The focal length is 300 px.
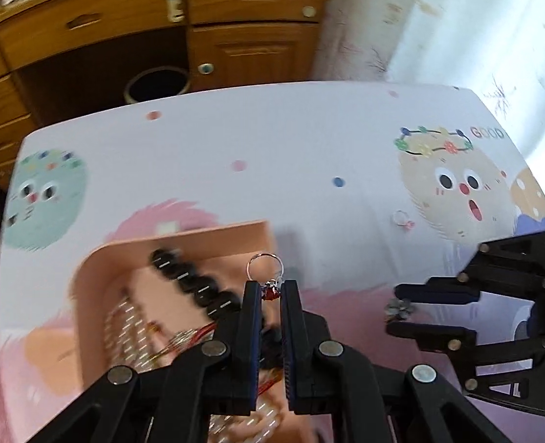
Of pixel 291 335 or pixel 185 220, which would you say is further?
pixel 185 220

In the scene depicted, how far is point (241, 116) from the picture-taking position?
291 mm

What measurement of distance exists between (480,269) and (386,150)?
0.552ft

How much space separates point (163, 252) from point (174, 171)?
0.350ft

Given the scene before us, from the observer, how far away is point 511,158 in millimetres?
323

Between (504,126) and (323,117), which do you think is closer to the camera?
(323,117)

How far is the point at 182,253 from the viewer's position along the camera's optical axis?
197 millimetres

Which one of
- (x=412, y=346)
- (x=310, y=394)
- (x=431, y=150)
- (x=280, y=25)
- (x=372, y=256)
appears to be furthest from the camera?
(x=280, y=25)

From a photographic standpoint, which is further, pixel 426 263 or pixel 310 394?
pixel 426 263

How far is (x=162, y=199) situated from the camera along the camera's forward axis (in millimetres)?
239

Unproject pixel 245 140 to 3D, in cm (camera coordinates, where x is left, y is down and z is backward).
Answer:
(2.6, -7.6, -27.7)

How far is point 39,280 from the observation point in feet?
0.63

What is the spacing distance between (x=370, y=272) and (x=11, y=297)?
1.001 feet

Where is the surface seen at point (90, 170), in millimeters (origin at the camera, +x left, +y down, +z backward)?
(172, -47, -245)

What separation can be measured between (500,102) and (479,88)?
50mm

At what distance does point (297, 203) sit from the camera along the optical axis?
250 millimetres

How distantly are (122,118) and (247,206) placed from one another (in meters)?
0.17

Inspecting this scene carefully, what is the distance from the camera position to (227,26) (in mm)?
602

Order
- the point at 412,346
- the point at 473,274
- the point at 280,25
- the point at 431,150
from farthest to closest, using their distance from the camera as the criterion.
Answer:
the point at 280,25 → the point at 431,150 → the point at 412,346 → the point at 473,274

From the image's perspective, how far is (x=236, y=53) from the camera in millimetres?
679

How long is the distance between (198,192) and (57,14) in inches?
24.62

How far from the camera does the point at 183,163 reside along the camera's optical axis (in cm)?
25.7

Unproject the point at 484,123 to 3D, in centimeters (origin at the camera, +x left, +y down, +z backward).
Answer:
(-31.6, -14.3, -34.9)
